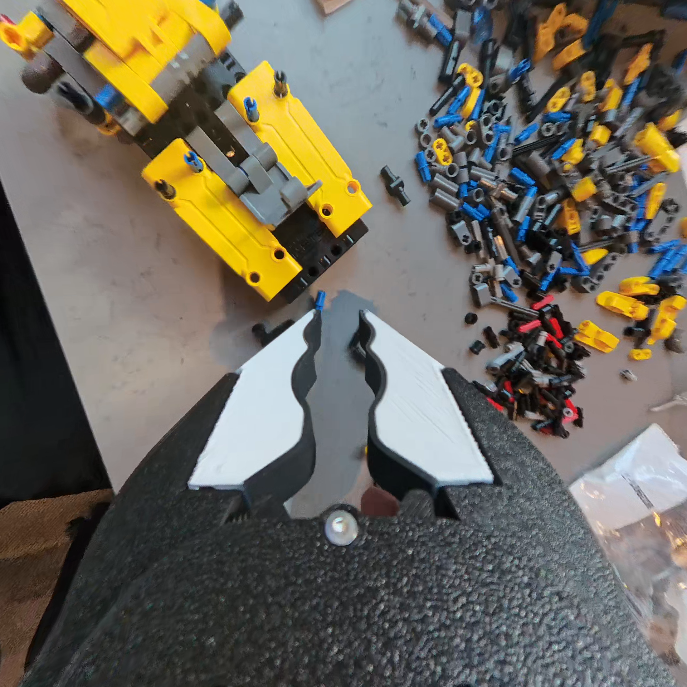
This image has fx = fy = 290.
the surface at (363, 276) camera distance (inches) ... 7.0
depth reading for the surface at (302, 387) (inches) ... 3.5
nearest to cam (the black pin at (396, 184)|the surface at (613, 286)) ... black pin at (396, 184)
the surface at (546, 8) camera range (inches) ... 6.6
